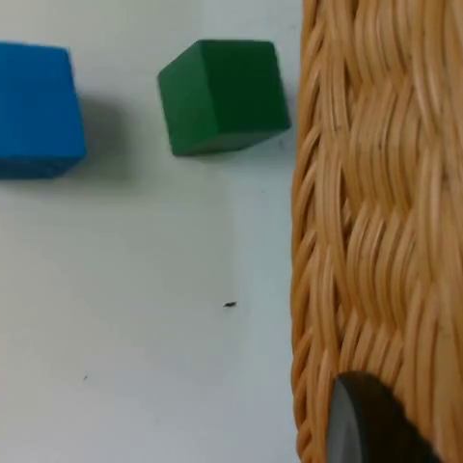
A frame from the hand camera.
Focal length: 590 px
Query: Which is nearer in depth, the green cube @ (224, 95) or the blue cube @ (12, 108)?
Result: The blue cube.
